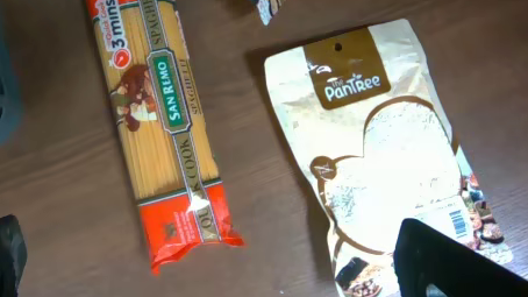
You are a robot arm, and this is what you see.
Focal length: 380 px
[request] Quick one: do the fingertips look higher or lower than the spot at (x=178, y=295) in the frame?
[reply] The fingertips are higher in the frame.
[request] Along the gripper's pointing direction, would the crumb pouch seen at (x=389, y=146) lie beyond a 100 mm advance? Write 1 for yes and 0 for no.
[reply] 1
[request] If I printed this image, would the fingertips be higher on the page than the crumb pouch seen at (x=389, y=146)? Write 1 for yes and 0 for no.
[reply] 0.
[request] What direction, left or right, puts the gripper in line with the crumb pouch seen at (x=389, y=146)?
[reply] The crumb pouch seen at (x=389, y=146)? right.
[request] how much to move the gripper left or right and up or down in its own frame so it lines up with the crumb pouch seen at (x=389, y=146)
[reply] Move the gripper 161 mm right and 111 mm down.
